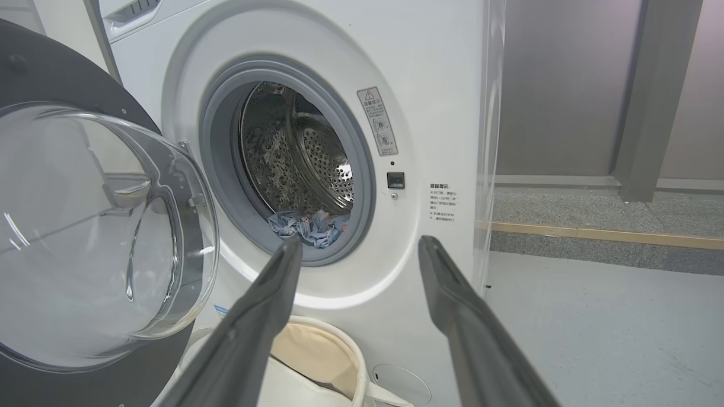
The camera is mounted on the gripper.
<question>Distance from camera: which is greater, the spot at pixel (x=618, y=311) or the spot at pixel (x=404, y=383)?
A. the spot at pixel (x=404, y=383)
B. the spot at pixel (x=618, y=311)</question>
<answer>B.</answer>
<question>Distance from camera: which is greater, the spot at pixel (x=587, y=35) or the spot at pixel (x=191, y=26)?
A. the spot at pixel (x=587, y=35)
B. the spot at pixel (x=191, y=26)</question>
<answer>A.</answer>
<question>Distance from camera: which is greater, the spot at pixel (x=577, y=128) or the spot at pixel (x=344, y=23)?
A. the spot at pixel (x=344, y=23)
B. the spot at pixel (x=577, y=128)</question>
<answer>B.</answer>
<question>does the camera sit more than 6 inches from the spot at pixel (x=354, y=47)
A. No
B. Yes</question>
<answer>B.</answer>
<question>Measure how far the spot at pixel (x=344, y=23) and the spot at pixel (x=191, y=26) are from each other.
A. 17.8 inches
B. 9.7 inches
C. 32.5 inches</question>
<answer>B.</answer>
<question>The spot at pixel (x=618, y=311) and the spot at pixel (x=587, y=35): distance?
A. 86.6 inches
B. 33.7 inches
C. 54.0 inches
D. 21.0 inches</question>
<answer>B.</answer>
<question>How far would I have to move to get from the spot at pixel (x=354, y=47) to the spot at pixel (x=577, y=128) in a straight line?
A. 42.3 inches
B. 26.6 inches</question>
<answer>A.</answer>
